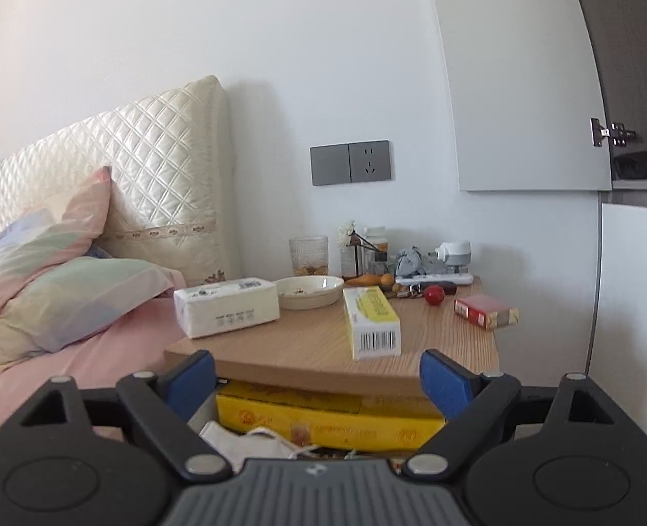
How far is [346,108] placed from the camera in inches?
31.21

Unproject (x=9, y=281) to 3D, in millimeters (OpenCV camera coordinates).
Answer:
(-547, 33, 495)

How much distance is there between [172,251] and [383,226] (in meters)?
0.460

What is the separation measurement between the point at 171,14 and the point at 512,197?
39.85 inches

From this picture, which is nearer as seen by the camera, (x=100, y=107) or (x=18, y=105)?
(x=100, y=107)

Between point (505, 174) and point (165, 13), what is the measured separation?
0.994m

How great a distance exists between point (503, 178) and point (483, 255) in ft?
0.568

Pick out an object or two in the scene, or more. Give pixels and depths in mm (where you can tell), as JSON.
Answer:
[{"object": "red ball", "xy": [434, 296], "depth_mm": 572}, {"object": "white bowl", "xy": [309, 291]}, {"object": "tissue pack", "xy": [225, 306], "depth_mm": 511}, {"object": "mask", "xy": [240, 441], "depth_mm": 398}, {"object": "red box", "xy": [485, 311], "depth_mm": 452}, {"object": "yellow-and-white medicine box", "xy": [370, 321], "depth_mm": 405}]

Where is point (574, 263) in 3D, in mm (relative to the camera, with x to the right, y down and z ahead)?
(561, 1, 716)

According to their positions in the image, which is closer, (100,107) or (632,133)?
(632,133)

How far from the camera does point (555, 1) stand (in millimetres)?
580

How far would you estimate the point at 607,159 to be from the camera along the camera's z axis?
0.627 meters

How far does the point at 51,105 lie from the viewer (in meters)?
1.016

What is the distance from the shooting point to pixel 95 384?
0.443m

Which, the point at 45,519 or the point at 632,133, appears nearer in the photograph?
the point at 45,519

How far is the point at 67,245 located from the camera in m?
0.669

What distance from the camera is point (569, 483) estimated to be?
0.045 m

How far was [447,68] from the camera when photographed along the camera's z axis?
2.287ft
